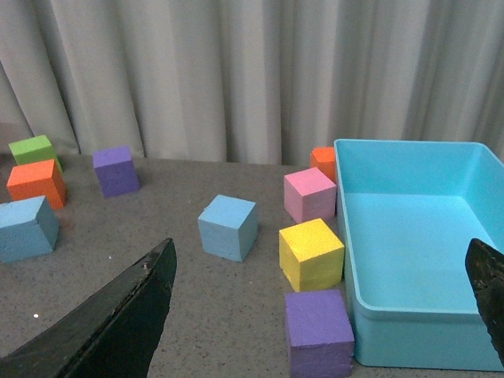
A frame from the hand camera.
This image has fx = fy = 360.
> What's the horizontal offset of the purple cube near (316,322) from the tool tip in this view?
0.021 metres to the right.
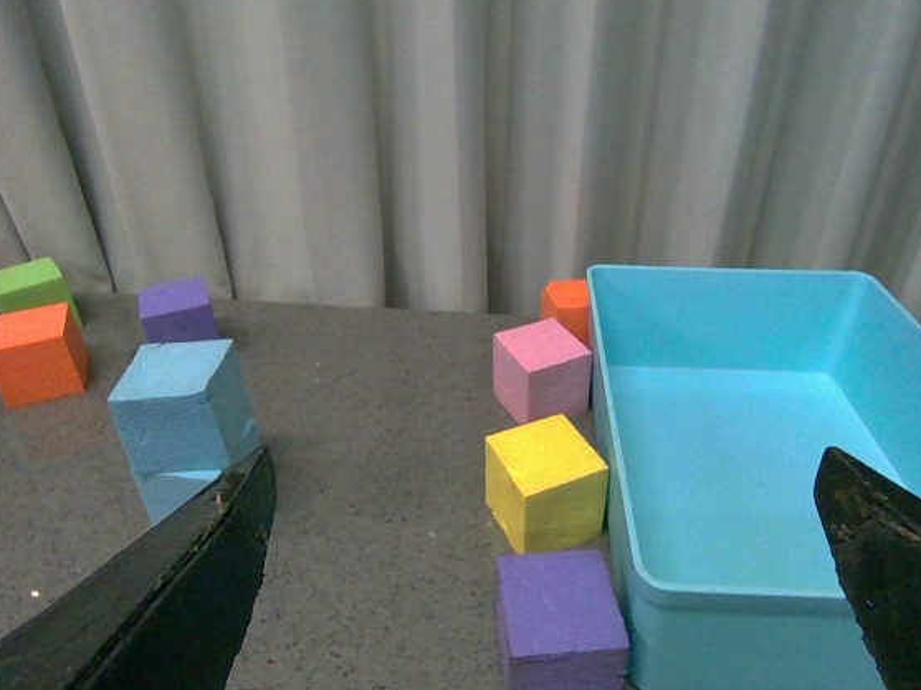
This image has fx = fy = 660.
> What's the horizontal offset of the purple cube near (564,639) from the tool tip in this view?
0.032 metres to the right.
